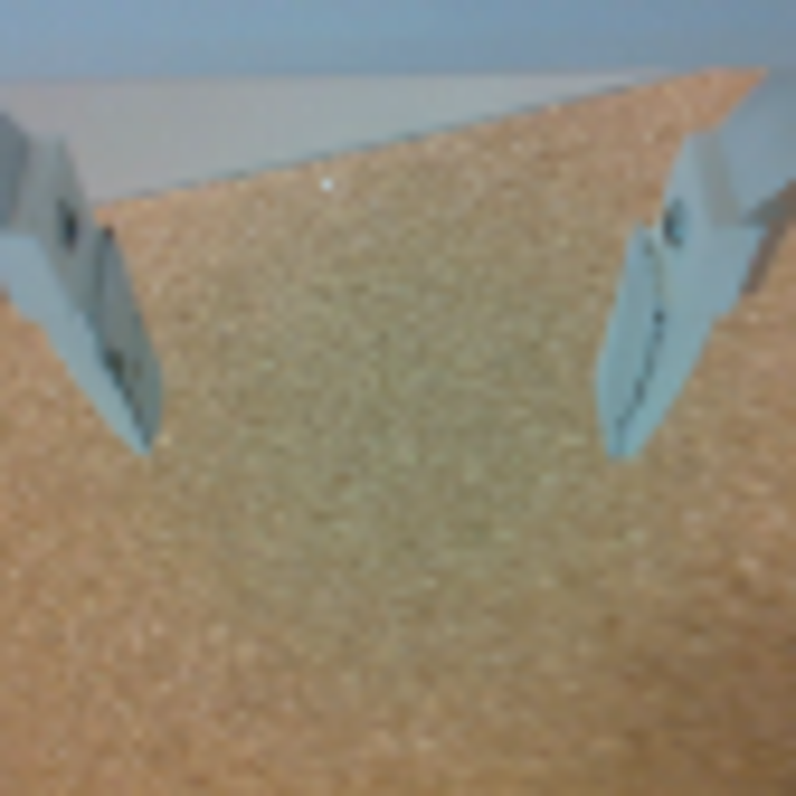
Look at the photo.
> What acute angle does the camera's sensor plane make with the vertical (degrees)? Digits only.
50
